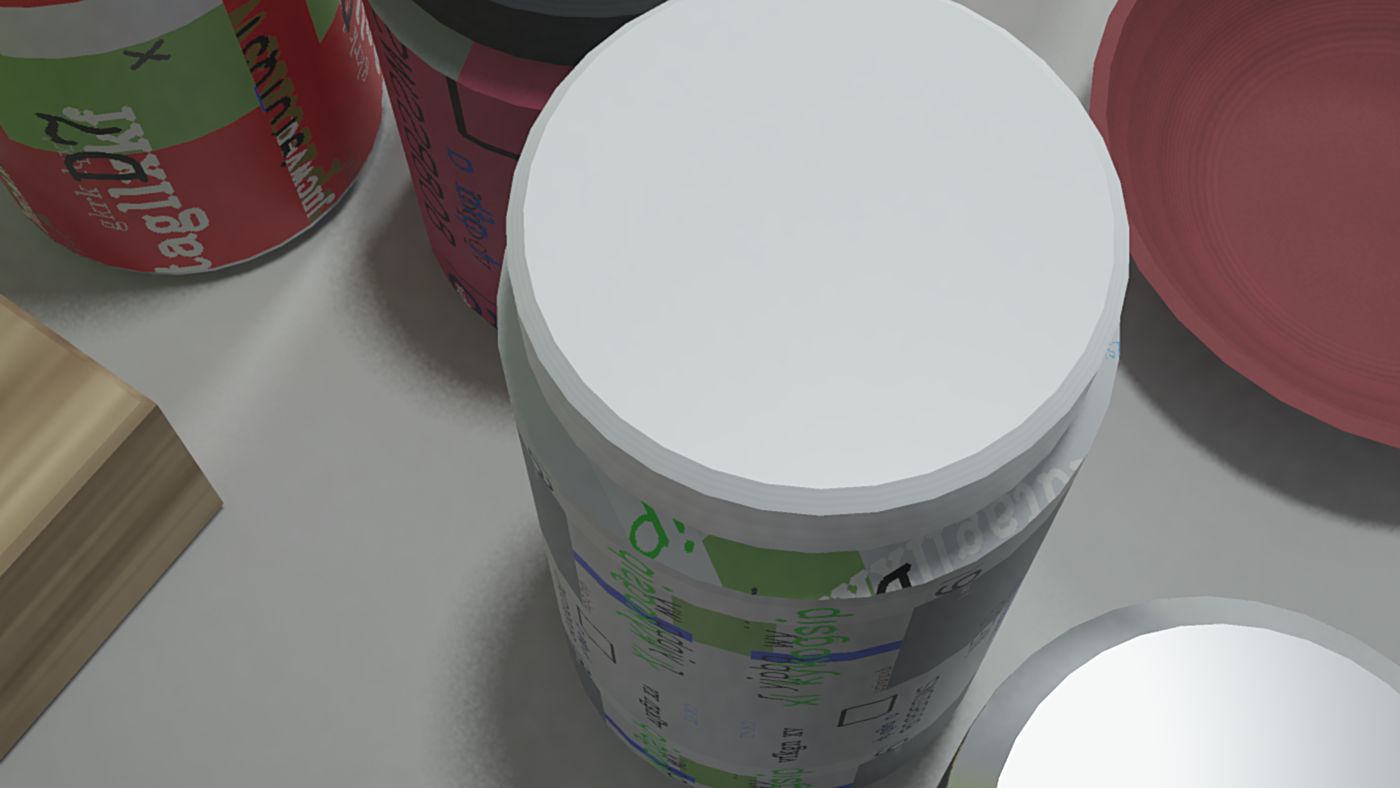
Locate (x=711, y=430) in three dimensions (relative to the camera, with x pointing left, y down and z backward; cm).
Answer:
(-0.1, 0.4, -17.7)

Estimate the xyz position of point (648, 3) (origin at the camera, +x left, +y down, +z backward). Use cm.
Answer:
(0.7, -5.0, -23.0)

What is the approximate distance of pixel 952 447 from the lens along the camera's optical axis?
17.6cm

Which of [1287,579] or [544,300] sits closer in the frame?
[544,300]

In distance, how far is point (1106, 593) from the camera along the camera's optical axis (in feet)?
1.01

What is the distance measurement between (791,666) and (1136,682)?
0.06m

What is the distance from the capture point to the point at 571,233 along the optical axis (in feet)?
0.61

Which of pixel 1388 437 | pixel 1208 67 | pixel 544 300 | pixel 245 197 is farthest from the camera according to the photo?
pixel 1208 67

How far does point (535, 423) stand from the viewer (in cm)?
19.8

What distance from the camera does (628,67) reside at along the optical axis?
0.20m

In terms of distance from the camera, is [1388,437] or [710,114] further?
[1388,437]

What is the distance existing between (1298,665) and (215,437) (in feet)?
0.69

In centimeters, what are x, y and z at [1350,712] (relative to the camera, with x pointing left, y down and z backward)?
(-5.9, 2.9, -16.2)

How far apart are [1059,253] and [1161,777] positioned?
55 millimetres

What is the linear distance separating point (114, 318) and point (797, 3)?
17.9cm

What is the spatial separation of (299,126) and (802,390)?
6.22 inches

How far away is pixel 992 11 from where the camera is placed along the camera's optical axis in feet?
1.17

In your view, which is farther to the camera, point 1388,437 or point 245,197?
point 245,197

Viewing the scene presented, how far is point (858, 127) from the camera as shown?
0.628 ft

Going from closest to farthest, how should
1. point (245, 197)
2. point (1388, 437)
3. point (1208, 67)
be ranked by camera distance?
point (1388, 437) < point (245, 197) < point (1208, 67)

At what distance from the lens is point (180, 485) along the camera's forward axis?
295 mm

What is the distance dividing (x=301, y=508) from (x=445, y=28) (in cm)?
10.3

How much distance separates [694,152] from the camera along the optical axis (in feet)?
0.62
